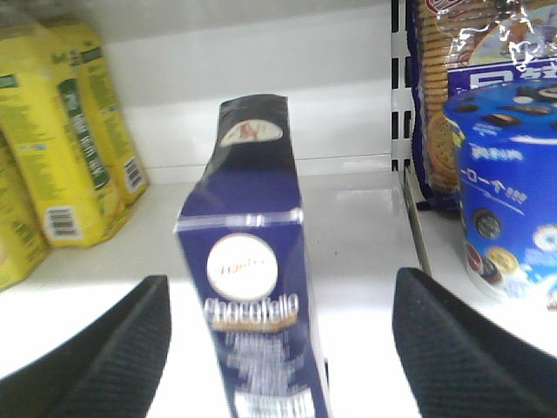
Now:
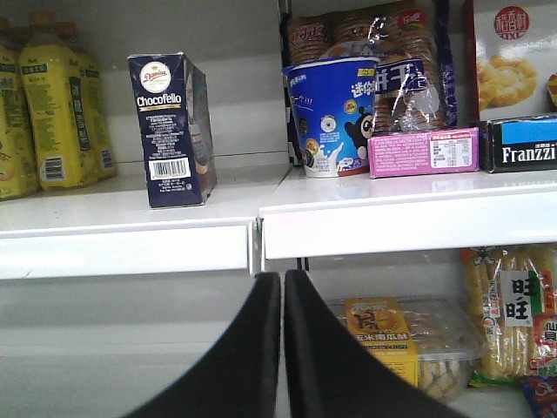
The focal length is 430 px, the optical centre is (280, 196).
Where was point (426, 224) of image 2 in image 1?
out of view
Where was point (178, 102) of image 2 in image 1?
[294, 312]
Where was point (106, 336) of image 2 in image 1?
hidden
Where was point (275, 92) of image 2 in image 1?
[378, 69]
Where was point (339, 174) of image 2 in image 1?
[550, 309]
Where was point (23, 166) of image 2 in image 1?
[17, 235]
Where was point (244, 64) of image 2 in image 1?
[328, 23]
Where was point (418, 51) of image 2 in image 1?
out of view
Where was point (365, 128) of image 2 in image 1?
out of view
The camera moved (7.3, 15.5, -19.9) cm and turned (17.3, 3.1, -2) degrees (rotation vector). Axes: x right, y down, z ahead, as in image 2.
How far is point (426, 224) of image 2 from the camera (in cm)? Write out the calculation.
Match in image 1: out of view, so can't triangulate
Depth ≈ 25.9 cm
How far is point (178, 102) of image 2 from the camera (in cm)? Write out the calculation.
Match in image 1: (294, 312)
Lens distortion: small
Without the rotation = (294, 312) rotated by (-17.3, -3.1, 2) degrees = (264, 469)
Shift in y = 469 - 102 = 367 px
Pixels from centre = 469 - 196 = 273 px
Depth = (focal length × move down - pixels from centre × move ahead) / shift = (430 × 15.5 - 273 × (-19.9)) / 367 = (6665 - (-5432.7)) / 367 = 12097.7 / 367 = 33.0 cm
